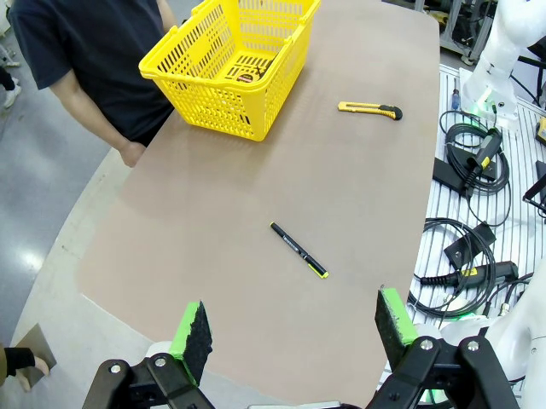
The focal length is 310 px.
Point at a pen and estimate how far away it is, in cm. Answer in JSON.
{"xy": [313, 264], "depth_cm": 50.1}
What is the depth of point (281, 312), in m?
0.477
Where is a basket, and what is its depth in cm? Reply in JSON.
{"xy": [228, 67], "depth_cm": 72.9}
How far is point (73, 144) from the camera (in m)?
1.936
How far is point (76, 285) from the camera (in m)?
0.519
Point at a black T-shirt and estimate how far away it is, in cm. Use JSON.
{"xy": [99, 38], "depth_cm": 57.0}
